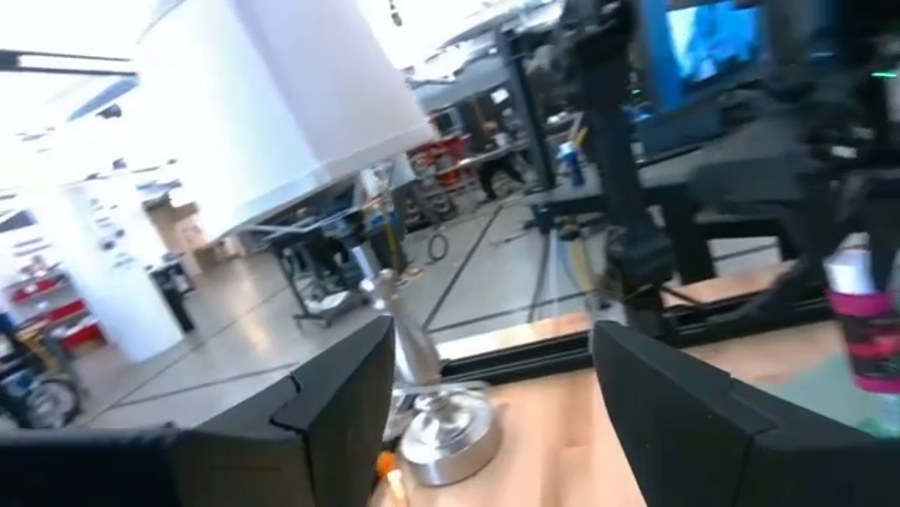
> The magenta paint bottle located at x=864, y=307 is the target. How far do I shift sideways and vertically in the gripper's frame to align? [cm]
Aligning the claw with the magenta paint bottle located at x=864, y=307 in the gripper frame takes 26.1 centimetres to the right and 7.8 centimetres down.
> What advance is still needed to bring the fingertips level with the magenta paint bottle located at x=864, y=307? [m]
The magenta paint bottle located at x=864, y=307: 0.174 metres.
